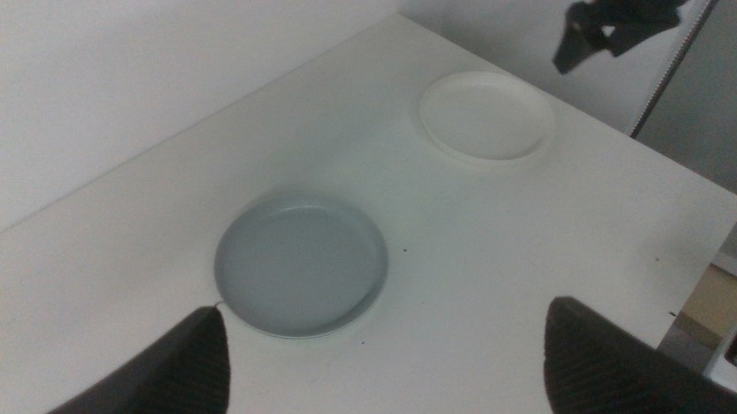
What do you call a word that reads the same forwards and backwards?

A palindrome

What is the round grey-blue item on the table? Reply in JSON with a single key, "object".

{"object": "plate or shallow dish"}

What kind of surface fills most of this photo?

A plain white tabletop

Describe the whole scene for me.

Two shallow round dishes, one grey-blue and one white, sit on a white table against a pale wall. Dark, blurry gripper fingers poke in at the bottom edge, and another dark object is at the top right. A brown, box-like item is partly visible beyond the table's right side.

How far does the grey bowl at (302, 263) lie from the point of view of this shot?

The depth is 591 mm.

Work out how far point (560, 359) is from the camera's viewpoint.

It's 110 mm away.

